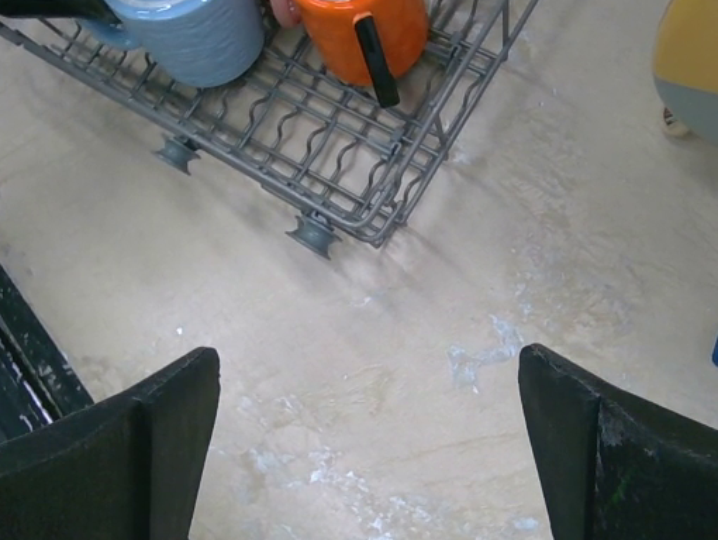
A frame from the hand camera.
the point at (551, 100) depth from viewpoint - 15.9 inches
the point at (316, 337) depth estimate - 16.5 inches
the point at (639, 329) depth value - 14.3 inches
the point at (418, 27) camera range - 15.7 inches
